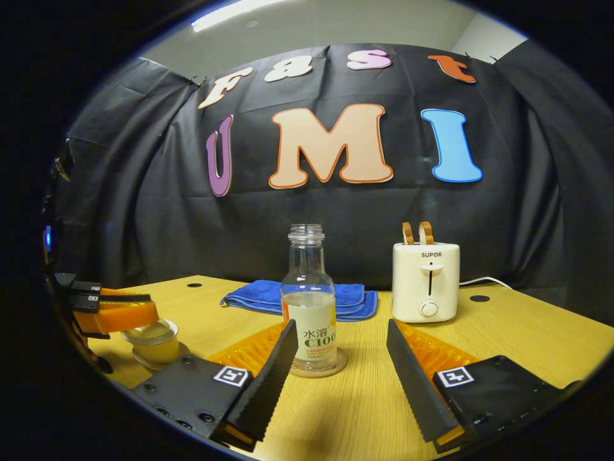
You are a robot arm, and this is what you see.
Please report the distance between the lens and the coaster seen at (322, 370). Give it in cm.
20.1 centimeters
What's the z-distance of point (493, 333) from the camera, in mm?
185 millimeters
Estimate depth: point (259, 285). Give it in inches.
22.8 inches
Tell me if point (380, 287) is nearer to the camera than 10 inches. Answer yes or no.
No
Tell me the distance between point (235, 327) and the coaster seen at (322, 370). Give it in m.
0.213 meters
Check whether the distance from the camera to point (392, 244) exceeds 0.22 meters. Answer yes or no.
Yes
